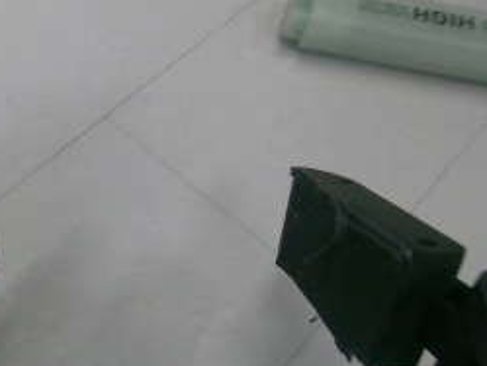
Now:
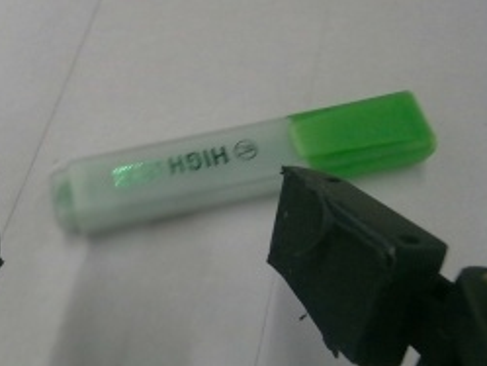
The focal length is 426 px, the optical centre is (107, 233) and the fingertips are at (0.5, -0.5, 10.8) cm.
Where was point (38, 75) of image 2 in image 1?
out of view
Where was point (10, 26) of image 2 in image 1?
out of view
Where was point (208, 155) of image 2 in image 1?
[455, 18]
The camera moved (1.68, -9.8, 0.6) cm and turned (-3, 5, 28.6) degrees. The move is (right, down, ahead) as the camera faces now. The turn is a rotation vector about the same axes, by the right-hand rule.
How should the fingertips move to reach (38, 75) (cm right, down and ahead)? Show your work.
Match in image 1: out of view, so can't triangulate
Depth by eye ~ 17.3 cm
Right of the camera = (x - centre x) * depth / focal length = (38 - 107) * 17.3 / 426 = -2.8 cm
Down from the camera = (y - centre y) * depth / focal length = (75 - 233) * 17.3 / 426 = -6.4 cm
Offset = (right, down, depth) - fingertips = (-2.8, -6.4, 17.3) - (0.5, -0.5, 10.8) = (-3.3, -5.9, 6.5) cm
Would the fingertips close on that exact spot? no
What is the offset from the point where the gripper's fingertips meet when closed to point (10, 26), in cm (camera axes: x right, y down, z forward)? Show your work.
Match in image 1: out of view, so can't triangulate
Depth by eye ~ 18.4 cm
Right of the camera = (x - centre x) * depth / focal length = (10 - 107) * 18.4 / 426 = -4.2 cm
Down from the camera = (y - centre y) * depth / focal length = (26 - 233) * 18.4 / 426 = -8.9 cm
Offset = (right, down, depth) - fingertips = (-4.2, -8.9, 18.4) - (0.5, -0.5, 10.8) = (-4.7, -8.4, 7.6) cm
Would the fingertips close on that exact spot? no
